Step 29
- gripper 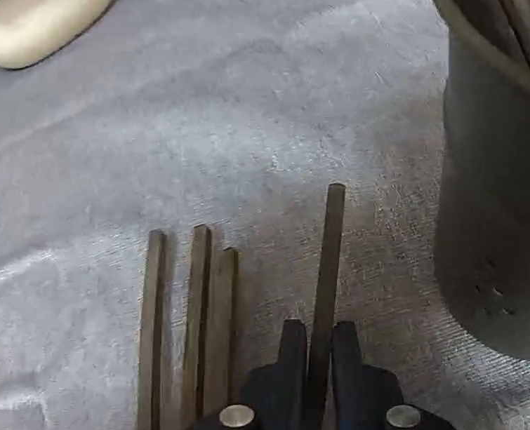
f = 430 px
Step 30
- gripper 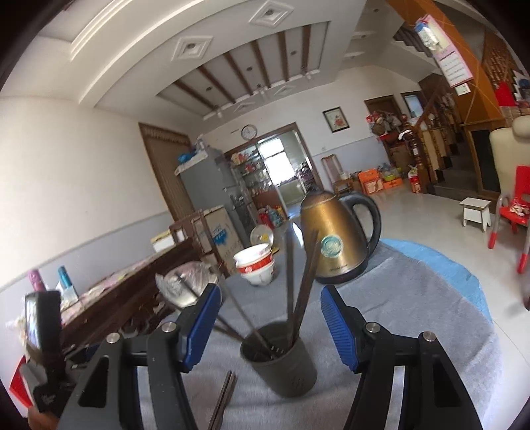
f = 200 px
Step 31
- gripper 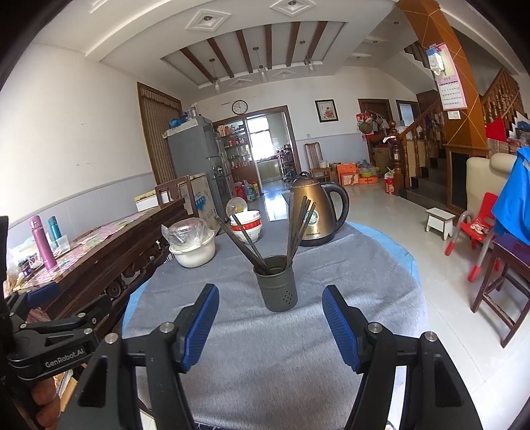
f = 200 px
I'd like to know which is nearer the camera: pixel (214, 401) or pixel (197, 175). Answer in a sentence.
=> In the depth comparison of pixel (214, 401) and pixel (197, 175), the closer one is pixel (214, 401).
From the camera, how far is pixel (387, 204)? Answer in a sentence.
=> From the viewpoint of this photo, pixel (387, 204) is 2507mm away.
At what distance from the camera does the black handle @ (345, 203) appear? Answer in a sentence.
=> From the viewpoint of this photo, the black handle @ (345, 203) is 645mm away.
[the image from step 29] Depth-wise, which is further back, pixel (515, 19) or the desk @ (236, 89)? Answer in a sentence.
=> Between pixel (515, 19) and the desk @ (236, 89), the more distant from the lens is the desk @ (236, 89).
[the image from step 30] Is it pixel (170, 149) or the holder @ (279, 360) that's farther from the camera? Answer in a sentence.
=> Depth comparison of pixel (170, 149) and the holder @ (279, 360): the farther is pixel (170, 149).
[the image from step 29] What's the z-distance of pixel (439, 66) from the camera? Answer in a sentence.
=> Seen from the camera, pixel (439, 66) lies at a depth of 178mm.
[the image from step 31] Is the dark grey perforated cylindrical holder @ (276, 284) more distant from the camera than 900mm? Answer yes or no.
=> No.
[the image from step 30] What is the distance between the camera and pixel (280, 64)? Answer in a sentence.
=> Pixel (280, 64) appears at a camera distance of 2594mm.
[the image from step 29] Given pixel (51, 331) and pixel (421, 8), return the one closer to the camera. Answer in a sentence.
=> In the comparison between pixel (51, 331) and pixel (421, 8), the closer to the camera is pixel (51, 331).
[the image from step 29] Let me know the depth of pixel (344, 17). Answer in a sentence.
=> The distance from the camera to pixel (344, 17) is 219mm.
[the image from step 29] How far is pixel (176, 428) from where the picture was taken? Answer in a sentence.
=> Pixel (176, 428) lies at roughly 124mm from the camera.
